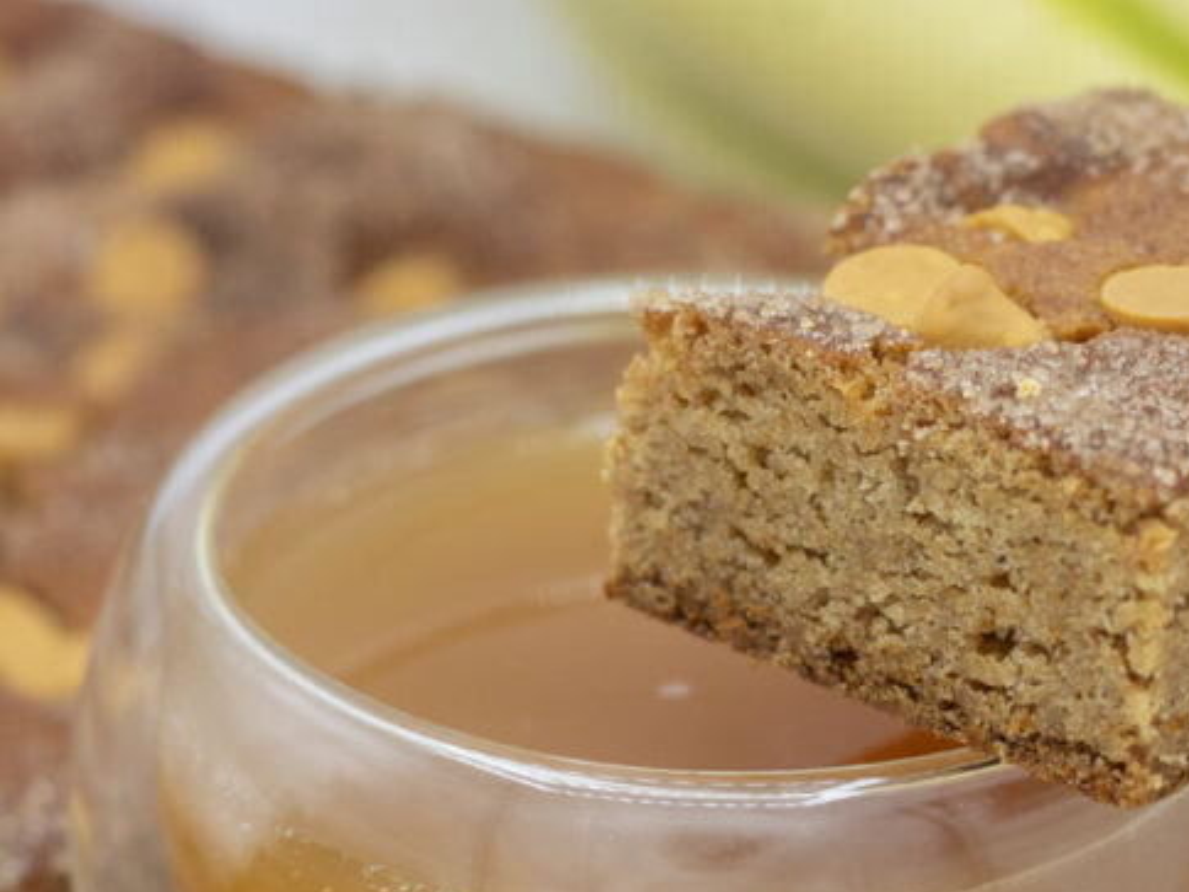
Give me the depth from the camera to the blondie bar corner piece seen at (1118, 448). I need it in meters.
0.279 meters, roughly.
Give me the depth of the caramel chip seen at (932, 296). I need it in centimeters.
Its depth is about 29.6 centimeters.
